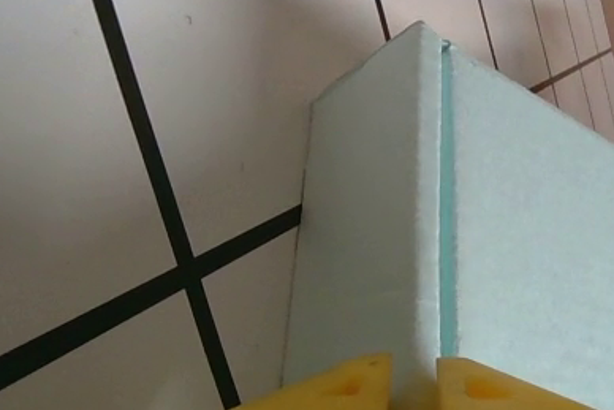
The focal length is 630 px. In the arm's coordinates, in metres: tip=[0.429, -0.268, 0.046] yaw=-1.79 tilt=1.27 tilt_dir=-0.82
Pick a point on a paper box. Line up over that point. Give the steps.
Paper box: at (579, 236)
Where the gripper would land: (228, 398)
Offset right in the picture ≈ 0.056 m
Offset up in the picture ≈ 0.038 m
Picture right, in the arm's axes = (cos(yaw), sin(yaw)) = (cos(-1.79), sin(-1.79)) = (-0.217, -0.976)
Picture up, in the arm's axes = (-sin(yaw), cos(yaw)) = (0.976, -0.217)
Move = offset right × picture right + offset up × picture up = 0.056 × (-0.217, -0.976) + 0.038 × (0.976, -0.217) = (0.025, -0.063) m
New position = tip + move = (0.429, -0.268) + (0.025, -0.063) = (0.454, -0.331) m
Length of the move = √(0.025² + (-0.063)²) = 0.068 m
Lined up before moving (within 0.02 m)? 0.068 ≥ 0.02, so no
